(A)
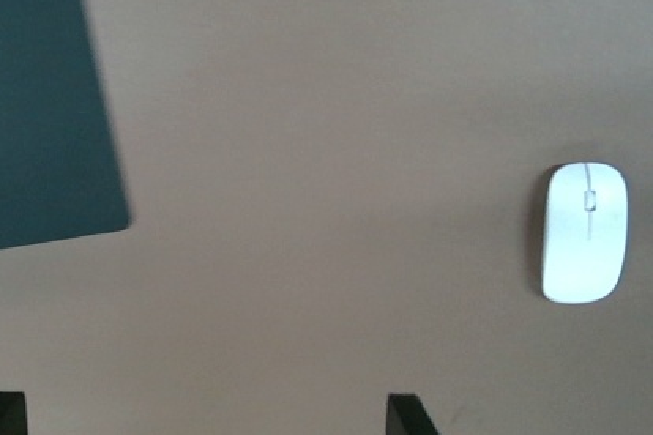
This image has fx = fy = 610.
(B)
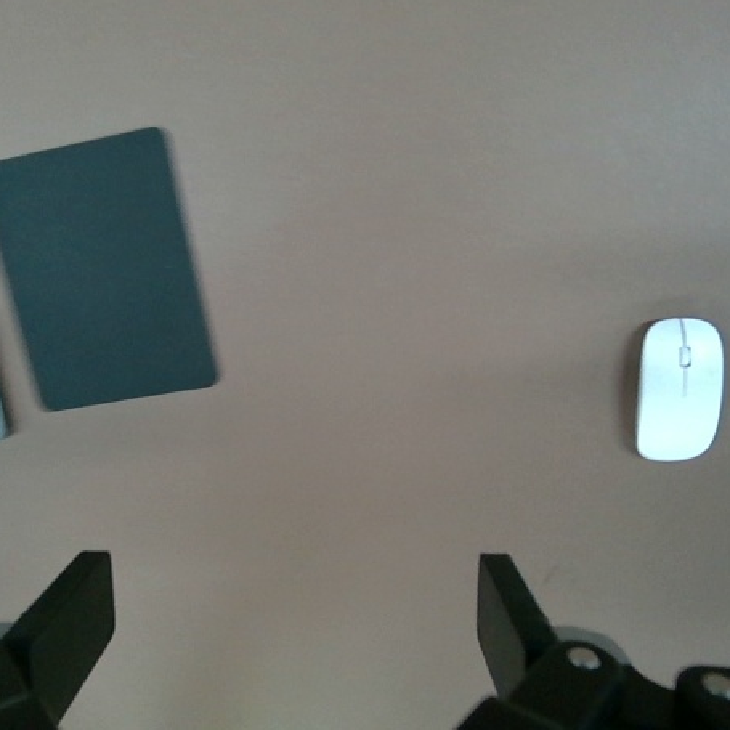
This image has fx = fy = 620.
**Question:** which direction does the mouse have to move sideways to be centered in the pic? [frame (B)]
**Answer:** left

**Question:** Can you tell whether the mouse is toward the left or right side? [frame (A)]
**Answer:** right

